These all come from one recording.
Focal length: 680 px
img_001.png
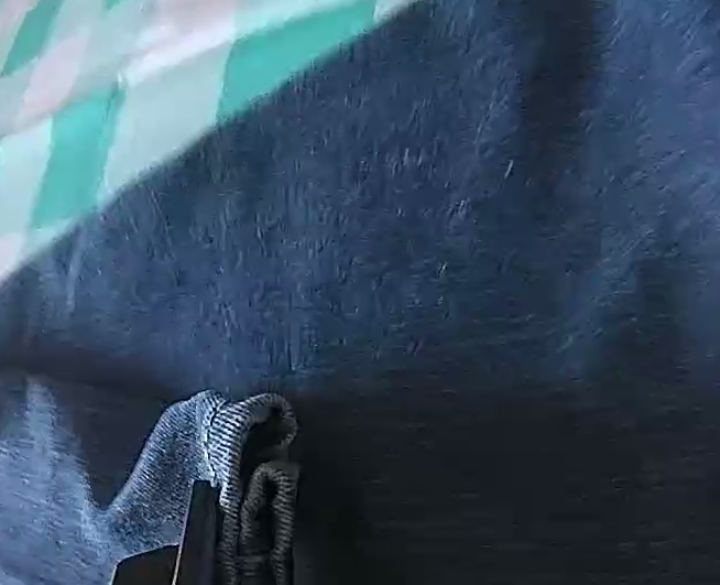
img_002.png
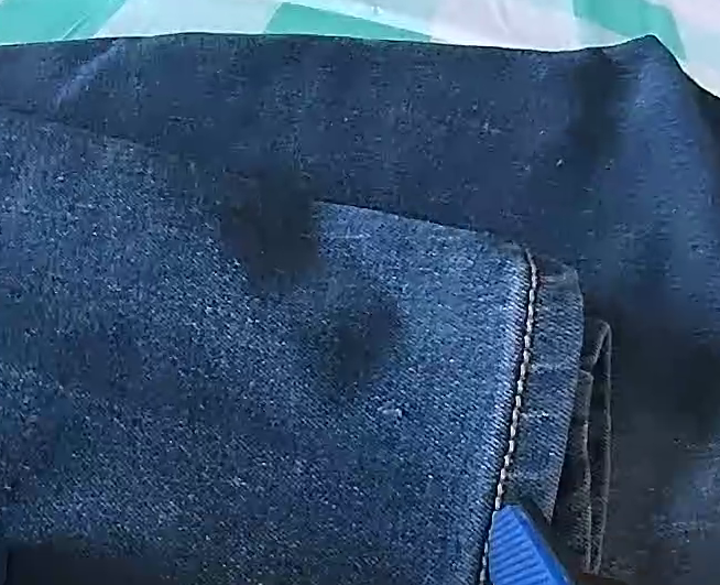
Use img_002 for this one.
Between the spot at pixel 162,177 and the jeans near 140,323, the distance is 3.9 centimetres.
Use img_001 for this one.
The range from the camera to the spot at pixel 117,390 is 17.5 centimetres.
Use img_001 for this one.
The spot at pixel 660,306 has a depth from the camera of 10.4 centimetres.
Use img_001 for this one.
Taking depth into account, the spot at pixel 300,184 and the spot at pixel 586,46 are 7.1 centimetres apart.
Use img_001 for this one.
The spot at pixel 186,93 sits 22.4 centimetres from the camera.
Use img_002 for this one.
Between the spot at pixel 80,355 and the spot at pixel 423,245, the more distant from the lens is the spot at pixel 423,245.
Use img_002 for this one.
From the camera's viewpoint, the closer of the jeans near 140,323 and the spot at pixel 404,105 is the jeans near 140,323.
